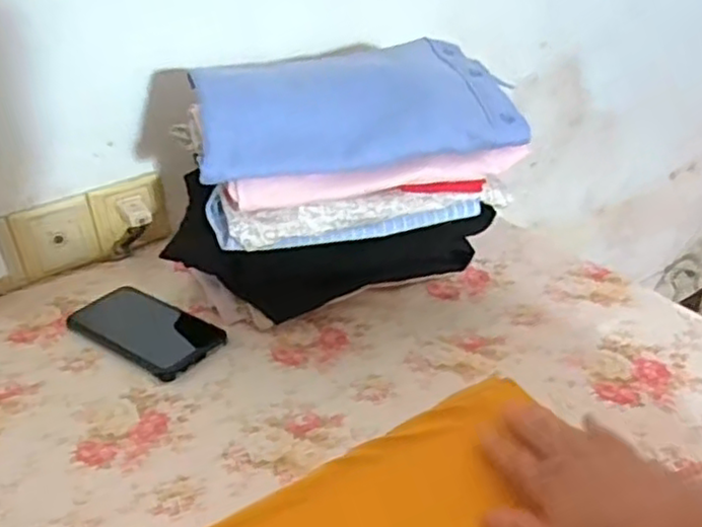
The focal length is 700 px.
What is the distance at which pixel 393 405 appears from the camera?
1.935 feet

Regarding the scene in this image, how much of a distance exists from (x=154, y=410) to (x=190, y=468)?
0.08 meters

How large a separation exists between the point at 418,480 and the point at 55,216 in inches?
20.91

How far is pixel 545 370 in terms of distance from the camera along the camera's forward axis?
633 mm

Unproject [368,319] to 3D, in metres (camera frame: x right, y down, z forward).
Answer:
(0.018, 0.056, 0.701)

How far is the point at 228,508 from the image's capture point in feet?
1.67

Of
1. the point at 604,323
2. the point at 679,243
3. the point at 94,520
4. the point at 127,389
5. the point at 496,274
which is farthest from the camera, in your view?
the point at 679,243

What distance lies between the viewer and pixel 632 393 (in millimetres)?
601

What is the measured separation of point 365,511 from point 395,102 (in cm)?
34.8

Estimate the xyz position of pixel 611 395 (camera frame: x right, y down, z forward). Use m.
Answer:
(0.222, 0.113, 0.601)

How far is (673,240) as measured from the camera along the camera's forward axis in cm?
182.6

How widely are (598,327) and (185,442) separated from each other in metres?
0.40

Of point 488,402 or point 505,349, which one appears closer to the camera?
point 488,402

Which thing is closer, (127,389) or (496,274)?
(127,389)

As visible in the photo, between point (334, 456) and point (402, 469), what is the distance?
0.205 feet

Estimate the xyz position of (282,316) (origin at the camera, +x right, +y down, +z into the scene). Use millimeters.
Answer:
(-65, 51, 670)

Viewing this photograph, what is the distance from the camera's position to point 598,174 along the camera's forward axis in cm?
147.1

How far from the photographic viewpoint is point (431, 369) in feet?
2.07

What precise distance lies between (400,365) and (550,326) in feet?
0.52

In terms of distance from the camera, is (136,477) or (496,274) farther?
(496,274)

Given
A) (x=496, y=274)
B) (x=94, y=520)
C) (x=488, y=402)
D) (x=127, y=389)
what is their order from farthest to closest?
(x=496, y=274) → (x=127, y=389) → (x=488, y=402) → (x=94, y=520)

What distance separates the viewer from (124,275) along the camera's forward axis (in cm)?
79.3

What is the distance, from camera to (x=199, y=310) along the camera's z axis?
72.3 cm
